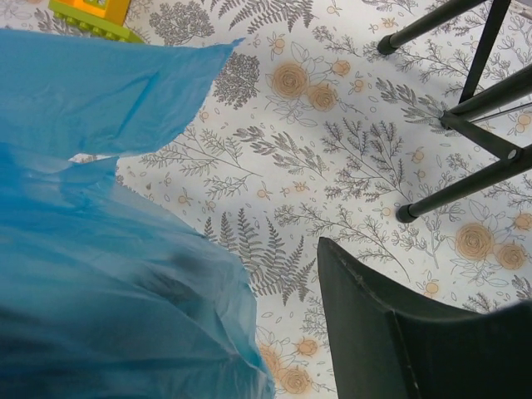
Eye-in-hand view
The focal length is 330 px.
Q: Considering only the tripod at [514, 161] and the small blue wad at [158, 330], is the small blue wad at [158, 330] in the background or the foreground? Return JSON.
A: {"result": "the foreground"}
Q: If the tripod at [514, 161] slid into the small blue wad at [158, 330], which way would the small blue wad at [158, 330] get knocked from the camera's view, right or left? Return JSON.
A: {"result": "left"}
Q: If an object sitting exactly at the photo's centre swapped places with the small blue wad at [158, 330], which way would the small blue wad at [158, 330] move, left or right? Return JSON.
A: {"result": "right"}
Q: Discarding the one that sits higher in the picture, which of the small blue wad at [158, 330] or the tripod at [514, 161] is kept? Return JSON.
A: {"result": "the small blue wad"}
